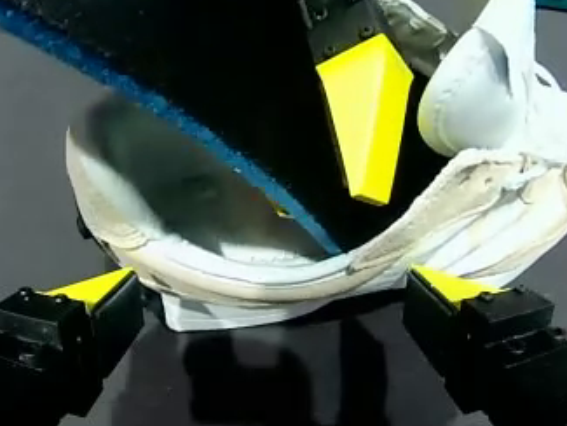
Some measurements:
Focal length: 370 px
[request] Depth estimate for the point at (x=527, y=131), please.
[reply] 11 cm
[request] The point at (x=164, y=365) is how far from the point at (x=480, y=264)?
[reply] 16 cm
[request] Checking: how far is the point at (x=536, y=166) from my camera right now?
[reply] 11 cm
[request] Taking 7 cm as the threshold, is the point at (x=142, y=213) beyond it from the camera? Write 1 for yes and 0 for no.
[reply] 1
